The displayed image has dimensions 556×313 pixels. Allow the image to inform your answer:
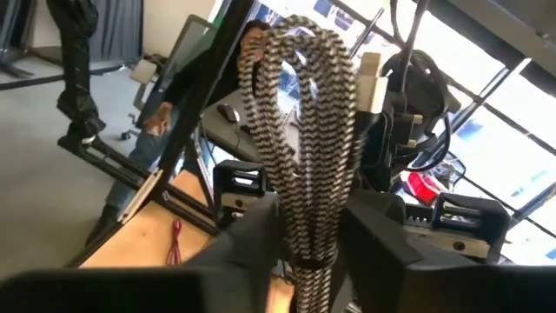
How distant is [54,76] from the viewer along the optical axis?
231.9cm

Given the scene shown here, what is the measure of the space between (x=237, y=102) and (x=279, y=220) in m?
1.365

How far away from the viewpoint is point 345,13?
3277 millimetres

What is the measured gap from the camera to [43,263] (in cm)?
125.5

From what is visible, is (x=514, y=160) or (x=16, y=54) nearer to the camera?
(x=16, y=54)

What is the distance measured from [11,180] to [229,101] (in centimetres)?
124.3

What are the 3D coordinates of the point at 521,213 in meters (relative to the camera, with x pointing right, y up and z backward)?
(3.288, -0.782, -3.844)

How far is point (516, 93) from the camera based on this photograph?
10.759 ft

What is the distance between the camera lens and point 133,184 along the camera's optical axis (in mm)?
758

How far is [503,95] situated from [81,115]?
410.4 centimetres

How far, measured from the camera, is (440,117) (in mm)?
230

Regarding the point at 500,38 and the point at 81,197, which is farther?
the point at 500,38

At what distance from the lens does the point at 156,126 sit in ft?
5.187

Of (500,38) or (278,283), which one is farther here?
(500,38)

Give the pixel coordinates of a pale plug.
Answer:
[370, 76]

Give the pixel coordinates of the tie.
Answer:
(313, 263)

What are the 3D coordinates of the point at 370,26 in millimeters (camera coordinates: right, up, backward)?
(1023, 1530, -3291)

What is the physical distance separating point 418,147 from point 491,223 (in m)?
0.089

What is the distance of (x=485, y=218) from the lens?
6.41 inches
